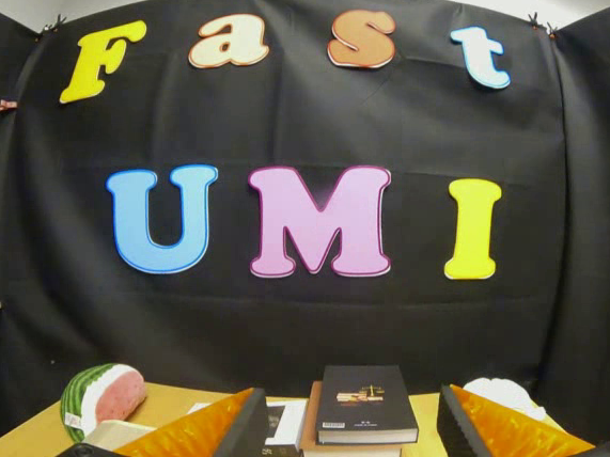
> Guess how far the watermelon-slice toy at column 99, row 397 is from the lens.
Looks like 54.4cm.
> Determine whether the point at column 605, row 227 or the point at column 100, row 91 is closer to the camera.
The point at column 605, row 227 sits closer.
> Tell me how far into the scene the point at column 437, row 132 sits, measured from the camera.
About 88.8cm from the camera.
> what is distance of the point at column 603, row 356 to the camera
The depth is 67.7cm.
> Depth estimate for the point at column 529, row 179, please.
About 88.5cm.
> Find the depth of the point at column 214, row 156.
Close to 90.5cm.
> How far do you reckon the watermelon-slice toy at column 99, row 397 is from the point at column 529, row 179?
My estimate is 127.7cm.
